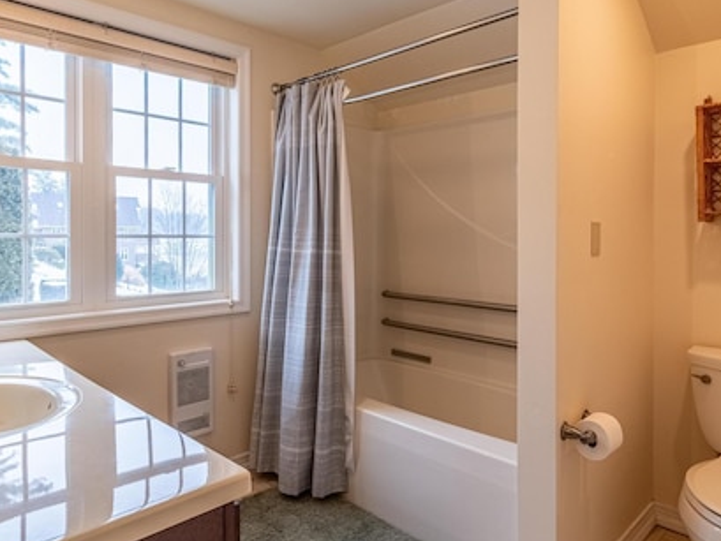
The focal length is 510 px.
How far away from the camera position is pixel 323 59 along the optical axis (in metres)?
2.87

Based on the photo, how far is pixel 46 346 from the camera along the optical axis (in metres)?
2.06

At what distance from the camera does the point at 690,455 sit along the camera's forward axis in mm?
2150

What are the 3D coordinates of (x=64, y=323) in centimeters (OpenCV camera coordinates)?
(-119, 21, 207)

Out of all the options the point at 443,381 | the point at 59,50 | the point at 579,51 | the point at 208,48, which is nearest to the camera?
the point at 579,51

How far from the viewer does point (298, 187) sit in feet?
7.94

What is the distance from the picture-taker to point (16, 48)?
2.00m

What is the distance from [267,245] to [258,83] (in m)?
0.83

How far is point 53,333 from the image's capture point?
2051 millimetres

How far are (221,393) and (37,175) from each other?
127cm

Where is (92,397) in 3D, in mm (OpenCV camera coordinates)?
(-662, 312, 1278)

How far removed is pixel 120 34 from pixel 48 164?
25.0 inches

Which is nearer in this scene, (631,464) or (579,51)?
(579,51)

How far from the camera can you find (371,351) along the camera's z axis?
323 centimetres

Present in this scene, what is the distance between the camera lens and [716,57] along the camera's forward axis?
1.99m

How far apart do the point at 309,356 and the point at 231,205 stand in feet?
2.87

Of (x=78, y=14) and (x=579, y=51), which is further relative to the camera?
(x=78, y=14)

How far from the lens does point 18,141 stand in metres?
2.01

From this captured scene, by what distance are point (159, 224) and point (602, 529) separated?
87.3 inches

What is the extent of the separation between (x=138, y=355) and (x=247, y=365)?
0.56m

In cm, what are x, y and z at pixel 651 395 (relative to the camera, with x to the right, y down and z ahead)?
(126, 54, 221)

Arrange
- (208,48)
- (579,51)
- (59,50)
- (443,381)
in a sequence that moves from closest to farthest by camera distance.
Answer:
(579,51) → (59,50) → (208,48) → (443,381)
